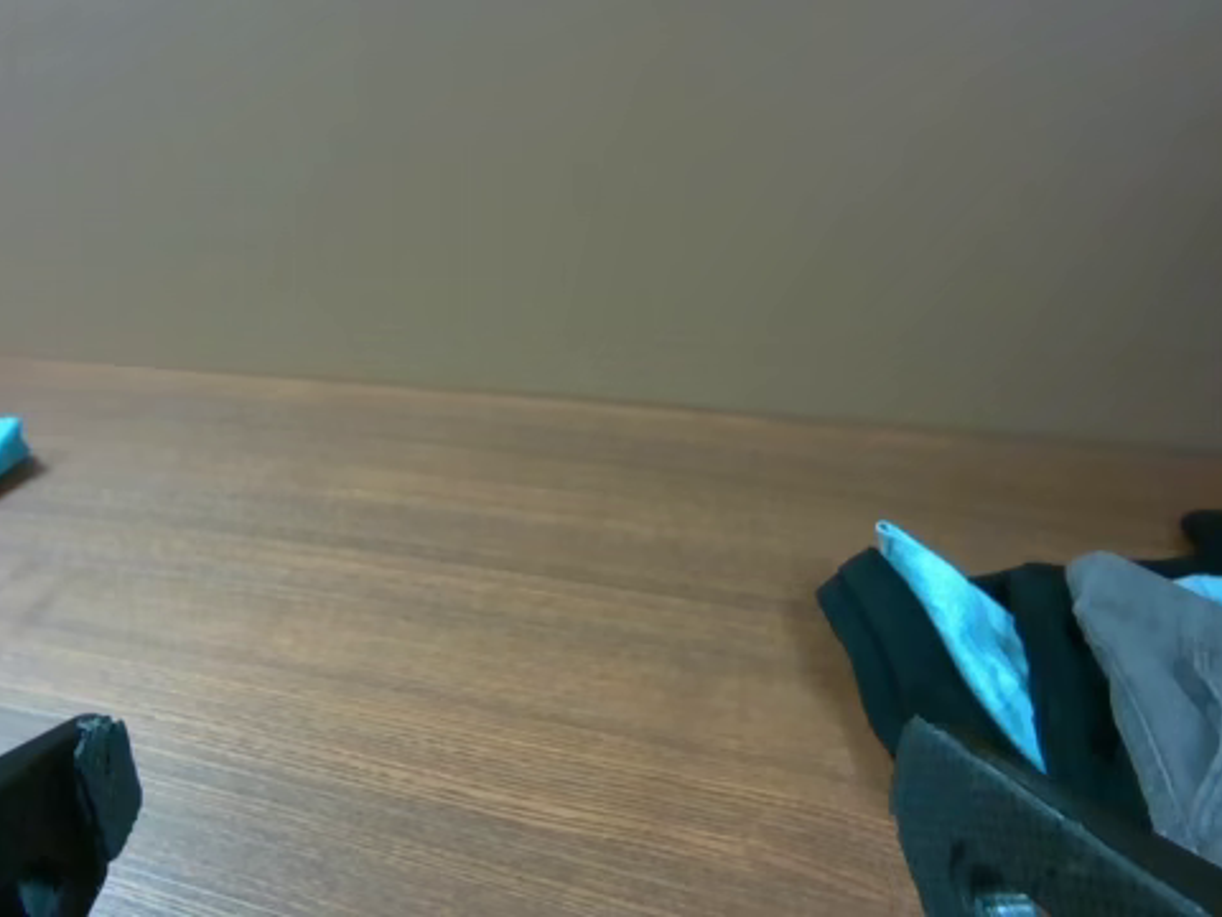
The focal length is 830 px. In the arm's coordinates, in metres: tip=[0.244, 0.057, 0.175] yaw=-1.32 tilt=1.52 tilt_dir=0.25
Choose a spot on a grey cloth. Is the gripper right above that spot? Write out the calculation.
Grey cloth: at (1220, 678)
Where the gripper would land: below the picture
Gap right in the picture ≈ 0.270 m
Gap up in the picture ≈ 0.177 m
Picture right, in the arm's axes = (cos(yaw), sin(yaw)) = (cos(-1.32), sin(-1.32)) = (0.248, -0.969)
Picture up, in the arm's axes = (-sin(yaw), cos(yaw)) = (0.969, 0.248)
Move = gap right × picture right + gap up × picture up = 0.270 × (0.248, -0.969) + 0.177 × (0.969, 0.248) = (0.238, -0.218) m
Target = tip + move = (0.244, 0.057) + (0.238, -0.218) = (0.482, -0.161) m
Length of the move = √(0.238² + (-0.218)²) = 0.323 m
Lined up (within 0.02 m)? 0.323 ≥ 0.02, so no
